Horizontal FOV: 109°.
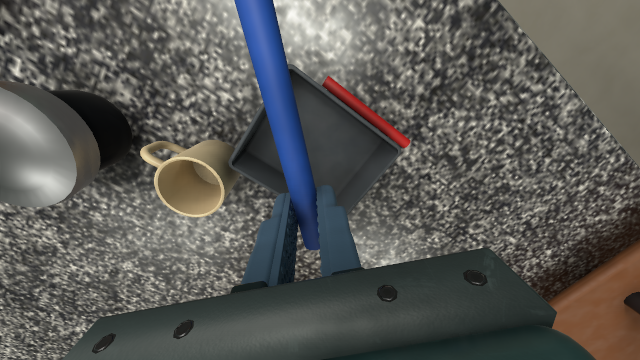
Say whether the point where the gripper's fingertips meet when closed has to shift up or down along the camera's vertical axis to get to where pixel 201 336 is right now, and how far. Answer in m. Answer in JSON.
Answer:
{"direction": "down", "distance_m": 0.022}

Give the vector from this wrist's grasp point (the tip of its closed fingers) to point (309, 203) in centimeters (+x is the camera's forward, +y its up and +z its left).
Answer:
(-1.7, 0.1, -0.2)

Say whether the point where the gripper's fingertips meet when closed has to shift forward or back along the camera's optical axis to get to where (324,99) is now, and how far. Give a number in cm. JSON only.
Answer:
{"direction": "forward", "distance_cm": 18.7}

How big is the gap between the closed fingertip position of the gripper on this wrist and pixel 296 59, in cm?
24.9

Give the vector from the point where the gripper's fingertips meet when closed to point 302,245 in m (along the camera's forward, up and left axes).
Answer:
(0.299, -0.113, 0.026)

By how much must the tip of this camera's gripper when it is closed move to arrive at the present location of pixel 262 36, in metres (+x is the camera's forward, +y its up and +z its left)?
(-0.054, 0.075, 0.016)

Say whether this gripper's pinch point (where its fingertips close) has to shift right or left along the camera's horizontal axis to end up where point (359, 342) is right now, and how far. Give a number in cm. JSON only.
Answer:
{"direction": "right", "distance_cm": 1.6}

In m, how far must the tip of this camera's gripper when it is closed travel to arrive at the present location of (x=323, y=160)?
0.23

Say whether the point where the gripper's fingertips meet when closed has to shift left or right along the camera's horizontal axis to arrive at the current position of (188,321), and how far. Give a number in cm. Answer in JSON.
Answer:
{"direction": "left", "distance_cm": 2.5}

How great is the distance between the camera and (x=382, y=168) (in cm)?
31.6

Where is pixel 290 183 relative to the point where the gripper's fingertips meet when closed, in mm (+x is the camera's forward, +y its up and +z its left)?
(-22, 13, 8)

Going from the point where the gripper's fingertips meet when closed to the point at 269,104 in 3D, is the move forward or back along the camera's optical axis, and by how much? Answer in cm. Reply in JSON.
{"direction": "back", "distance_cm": 4.1}

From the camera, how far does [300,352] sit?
0.154ft

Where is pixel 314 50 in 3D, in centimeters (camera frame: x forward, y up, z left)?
(31.8, 17.7, 0.8)

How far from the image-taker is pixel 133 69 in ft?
1.04

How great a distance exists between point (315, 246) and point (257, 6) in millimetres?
127

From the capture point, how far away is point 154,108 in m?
0.34

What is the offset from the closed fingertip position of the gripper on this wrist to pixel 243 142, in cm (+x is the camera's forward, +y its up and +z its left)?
(13.9, 6.2, 8.7)
